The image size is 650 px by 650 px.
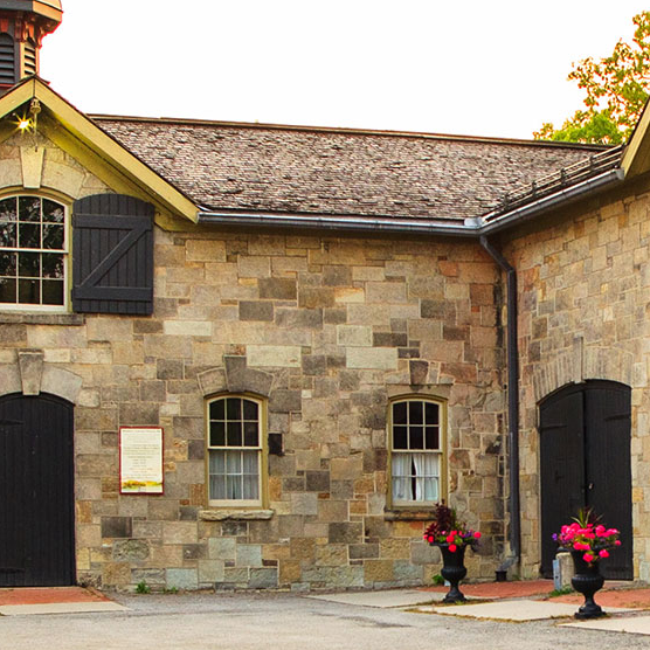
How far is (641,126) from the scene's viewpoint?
20275mm

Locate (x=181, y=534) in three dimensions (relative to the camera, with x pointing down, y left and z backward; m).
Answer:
(2.82, 1.92, -24.32)

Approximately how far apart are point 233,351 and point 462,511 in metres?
4.01

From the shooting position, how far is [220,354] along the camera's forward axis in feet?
80.8

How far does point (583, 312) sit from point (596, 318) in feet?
1.37

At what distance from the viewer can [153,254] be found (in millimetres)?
24457

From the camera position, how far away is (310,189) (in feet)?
84.1

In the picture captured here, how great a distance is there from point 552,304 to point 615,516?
3273 mm

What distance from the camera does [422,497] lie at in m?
25.5

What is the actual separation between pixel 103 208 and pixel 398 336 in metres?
4.50

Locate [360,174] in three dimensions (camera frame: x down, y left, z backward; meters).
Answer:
(-2.24, -0.53, -26.68)

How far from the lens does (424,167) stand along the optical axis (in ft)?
91.0

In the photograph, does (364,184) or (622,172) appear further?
(364,184)

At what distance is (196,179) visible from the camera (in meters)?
25.4

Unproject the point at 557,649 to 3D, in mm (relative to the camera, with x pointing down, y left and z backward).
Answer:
(2654, -1900, -14661)

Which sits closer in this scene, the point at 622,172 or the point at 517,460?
the point at 622,172

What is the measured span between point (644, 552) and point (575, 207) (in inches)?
184

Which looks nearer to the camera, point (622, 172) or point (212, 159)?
point (622, 172)

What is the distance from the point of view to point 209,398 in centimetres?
2463

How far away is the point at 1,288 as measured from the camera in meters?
24.1

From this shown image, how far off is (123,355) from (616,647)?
11094mm
